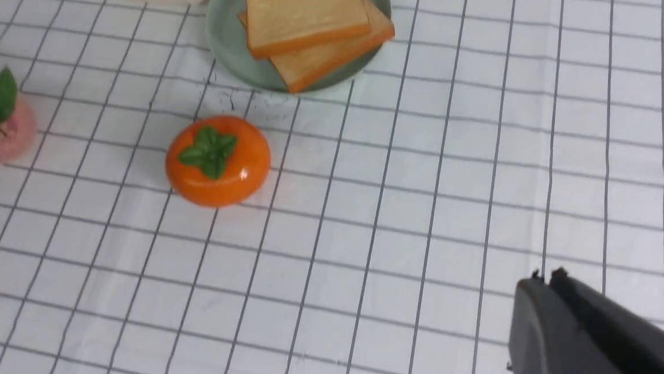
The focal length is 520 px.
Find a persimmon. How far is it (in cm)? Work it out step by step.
Location: (217, 160)
Edge pixels: (168, 179), (267, 145)
Size in the image = sqrt((267 - 168)^2 + (179 - 145)^2) = 105 px
Actual size: about 8.7 cm
Depth = focal length * actual size / size in the image = 520 * 8.7 / 105 = 43.1 cm
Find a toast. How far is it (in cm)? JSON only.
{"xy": [303, 10], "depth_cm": 48.8}
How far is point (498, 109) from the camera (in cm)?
48.6
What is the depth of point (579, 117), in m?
0.476
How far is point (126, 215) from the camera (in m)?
0.480
